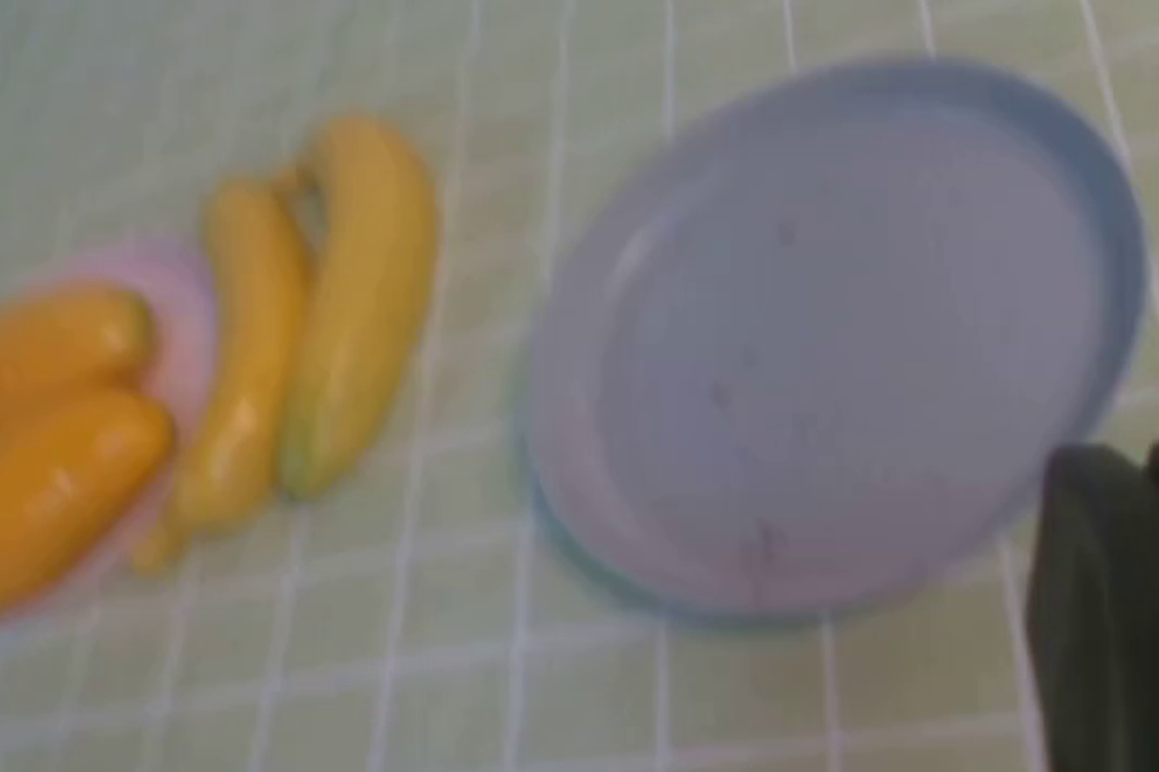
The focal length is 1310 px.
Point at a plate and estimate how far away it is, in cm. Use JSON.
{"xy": [820, 349], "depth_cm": 39.9}
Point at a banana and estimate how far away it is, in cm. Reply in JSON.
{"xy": [375, 268], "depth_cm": 49.2}
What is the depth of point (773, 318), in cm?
41.4
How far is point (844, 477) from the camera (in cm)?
37.2
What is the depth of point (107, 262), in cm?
65.8
